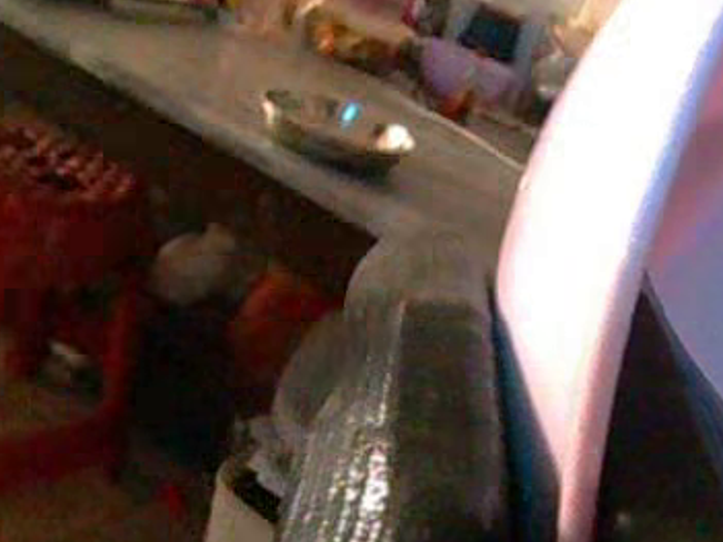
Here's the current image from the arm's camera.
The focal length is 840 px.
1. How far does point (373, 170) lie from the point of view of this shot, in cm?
Maybe 67.0 cm.
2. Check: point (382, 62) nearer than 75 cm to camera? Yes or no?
no
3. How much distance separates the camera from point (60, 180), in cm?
Looks like 103.3 cm.
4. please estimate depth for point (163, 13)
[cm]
92.9 cm from the camera.
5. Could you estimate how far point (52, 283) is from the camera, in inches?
Around 39.7 in.
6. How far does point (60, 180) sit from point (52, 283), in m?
The distance is about 0.126 m.
